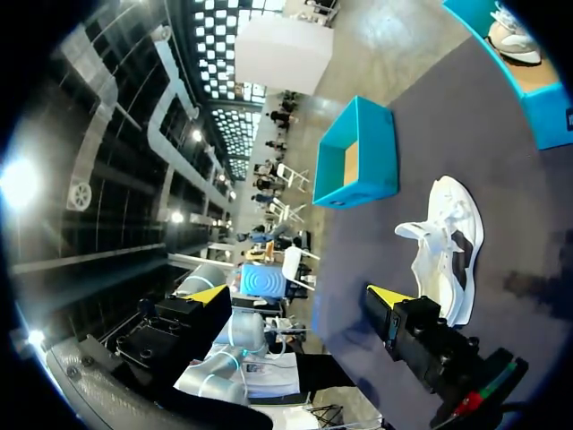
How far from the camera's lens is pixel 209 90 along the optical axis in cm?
515.7

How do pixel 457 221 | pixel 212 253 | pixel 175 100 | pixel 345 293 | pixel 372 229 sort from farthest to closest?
pixel 212 253 > pixel 175 100 > pixel 345 293 > pixel 372 229 > pixel 457 221

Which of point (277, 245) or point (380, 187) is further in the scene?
point (277, 245)

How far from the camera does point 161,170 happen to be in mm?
4306

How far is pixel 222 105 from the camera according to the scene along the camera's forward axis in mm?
5973

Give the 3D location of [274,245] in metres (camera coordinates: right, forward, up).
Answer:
(-0.505, 3.813, -0.526)

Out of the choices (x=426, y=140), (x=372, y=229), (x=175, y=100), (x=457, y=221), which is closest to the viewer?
(x=457, y=221)

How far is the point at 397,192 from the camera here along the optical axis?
474mm

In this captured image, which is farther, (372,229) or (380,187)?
(372,229)

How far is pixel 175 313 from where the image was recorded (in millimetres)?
60

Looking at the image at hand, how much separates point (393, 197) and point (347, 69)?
3706 mm

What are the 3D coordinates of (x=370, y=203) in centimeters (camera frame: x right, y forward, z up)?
(24.2, 60.9, 5.6)

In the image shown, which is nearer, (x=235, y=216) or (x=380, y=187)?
(x=380, y=187)

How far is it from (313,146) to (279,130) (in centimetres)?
323.7

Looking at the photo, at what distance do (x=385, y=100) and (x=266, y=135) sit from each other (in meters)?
5.821

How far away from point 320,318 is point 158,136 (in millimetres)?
5605

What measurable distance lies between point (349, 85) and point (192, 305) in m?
3.690

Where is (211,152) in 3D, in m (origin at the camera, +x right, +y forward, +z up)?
(-3.387, 6.430, 2.615)

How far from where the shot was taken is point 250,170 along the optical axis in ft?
21.857

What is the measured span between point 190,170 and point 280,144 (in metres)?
3.481

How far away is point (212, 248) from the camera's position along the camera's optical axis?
625.4 centimetres

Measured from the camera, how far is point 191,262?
17.783 feet

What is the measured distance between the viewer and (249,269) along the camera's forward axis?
126.30 inches
